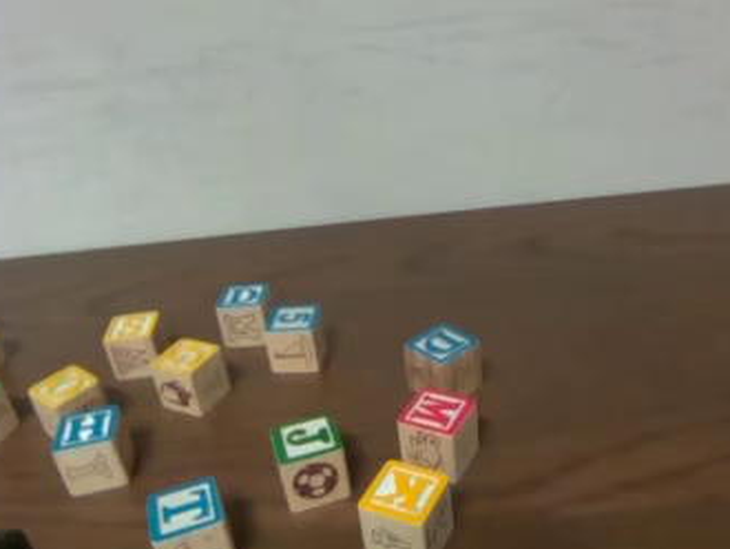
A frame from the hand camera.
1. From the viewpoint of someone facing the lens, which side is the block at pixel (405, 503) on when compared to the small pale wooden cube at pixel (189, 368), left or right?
left
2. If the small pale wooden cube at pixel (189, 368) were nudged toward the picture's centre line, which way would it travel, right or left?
right
